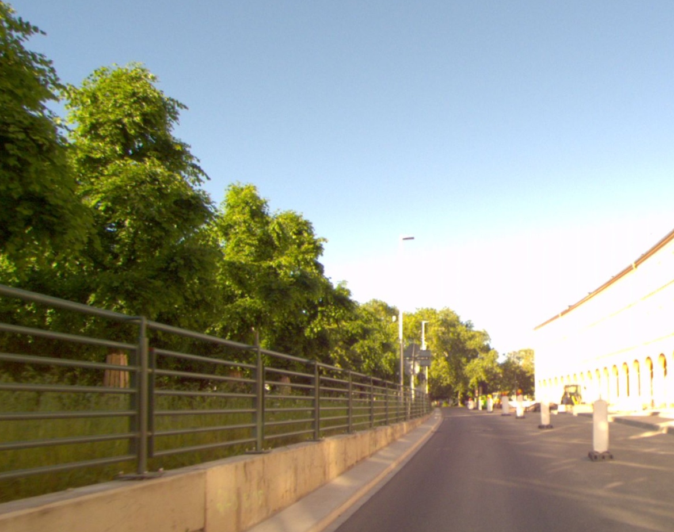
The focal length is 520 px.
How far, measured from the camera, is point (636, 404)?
33584 millimetres

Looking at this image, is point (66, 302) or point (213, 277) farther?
point (213, 277)

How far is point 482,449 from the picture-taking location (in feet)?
41.4

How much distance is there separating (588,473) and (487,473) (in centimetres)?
193

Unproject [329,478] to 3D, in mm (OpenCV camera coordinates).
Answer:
(-137, 3168, 7889)

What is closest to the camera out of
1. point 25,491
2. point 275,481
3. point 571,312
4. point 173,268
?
point 25,491

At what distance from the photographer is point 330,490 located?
25.5ft

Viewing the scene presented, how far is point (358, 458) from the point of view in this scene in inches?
377

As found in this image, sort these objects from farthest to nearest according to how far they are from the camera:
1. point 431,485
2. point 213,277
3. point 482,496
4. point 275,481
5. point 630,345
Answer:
point 630,345, point 213,277, point 431,485, point 482,496, point 275,481

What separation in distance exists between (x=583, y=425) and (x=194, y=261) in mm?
13767

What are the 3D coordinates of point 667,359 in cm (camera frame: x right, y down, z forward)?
(3059, 781, 4267)

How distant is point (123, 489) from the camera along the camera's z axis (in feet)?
15.7

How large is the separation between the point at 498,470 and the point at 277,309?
46.5ft

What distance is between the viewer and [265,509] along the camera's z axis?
18.9 feet

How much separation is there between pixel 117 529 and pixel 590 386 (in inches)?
2541

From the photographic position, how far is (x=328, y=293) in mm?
28939

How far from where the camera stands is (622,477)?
291 inches

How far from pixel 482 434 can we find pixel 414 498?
1007cm

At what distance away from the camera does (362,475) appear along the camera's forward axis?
9036 millimetres

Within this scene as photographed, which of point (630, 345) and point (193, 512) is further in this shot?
point (630, 345)

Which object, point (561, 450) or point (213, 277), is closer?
point (561, 450)

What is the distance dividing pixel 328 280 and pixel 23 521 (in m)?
25.3

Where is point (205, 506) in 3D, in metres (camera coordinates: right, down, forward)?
(-1.11, 2.07, 4.73)
